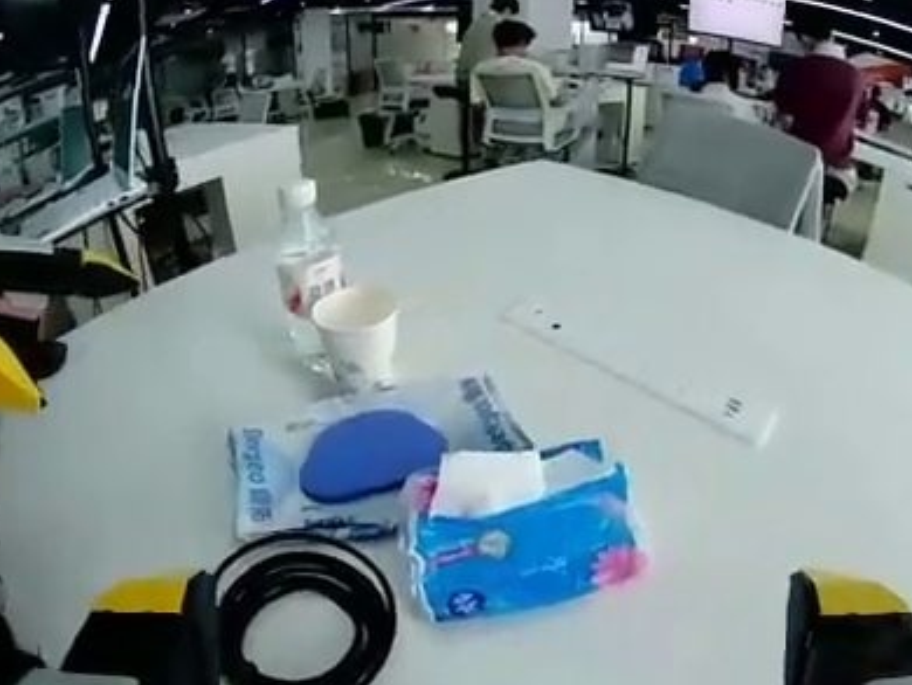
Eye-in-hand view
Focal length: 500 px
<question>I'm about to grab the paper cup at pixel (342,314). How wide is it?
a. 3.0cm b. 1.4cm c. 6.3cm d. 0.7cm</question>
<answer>c.</answer>
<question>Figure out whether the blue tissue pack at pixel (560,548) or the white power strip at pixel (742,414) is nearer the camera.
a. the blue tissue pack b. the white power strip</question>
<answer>a.</answer>
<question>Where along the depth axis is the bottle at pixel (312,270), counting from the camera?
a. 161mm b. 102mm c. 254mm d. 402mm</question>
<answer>d.</answer>
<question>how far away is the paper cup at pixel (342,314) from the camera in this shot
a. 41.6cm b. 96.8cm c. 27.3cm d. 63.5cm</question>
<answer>a.</answer>
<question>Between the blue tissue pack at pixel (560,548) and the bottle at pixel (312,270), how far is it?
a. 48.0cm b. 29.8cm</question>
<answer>b.</answer>
